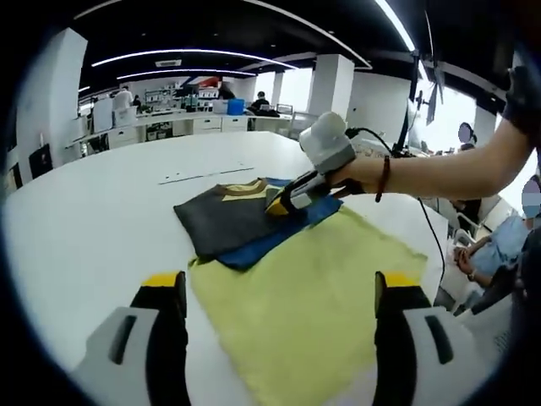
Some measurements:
- How far away from the viewer does the spot at pixel 199,79 sit (centimeters)?
= 501
- How far away from the viewer does the spot at pixel 383,124 sit (centimeters)?
= 410
- How far away from the viewer does the spot at pixel 141,95 sit (centimeters)?
= 412
- How far away from the viewer does the spot at pixel 224,271 sit (centimeters)?
= 21
- How far away from the viewer does the spot at pixel 351,215 sit (centimeters)?
= 37
